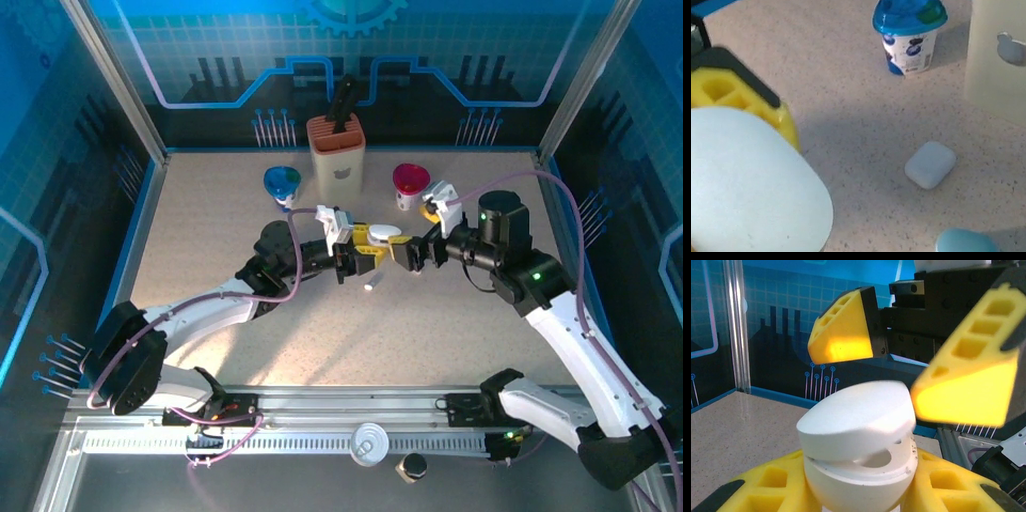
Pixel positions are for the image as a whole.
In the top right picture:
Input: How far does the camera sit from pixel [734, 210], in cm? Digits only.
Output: 10.0
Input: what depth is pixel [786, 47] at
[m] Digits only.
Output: 0.647
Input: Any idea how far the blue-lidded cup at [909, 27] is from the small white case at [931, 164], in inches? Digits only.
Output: 6.9
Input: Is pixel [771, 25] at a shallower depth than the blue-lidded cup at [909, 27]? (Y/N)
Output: N
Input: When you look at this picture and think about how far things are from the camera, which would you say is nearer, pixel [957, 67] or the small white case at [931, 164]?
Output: small white case at [931, 164]
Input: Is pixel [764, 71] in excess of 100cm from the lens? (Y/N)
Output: N
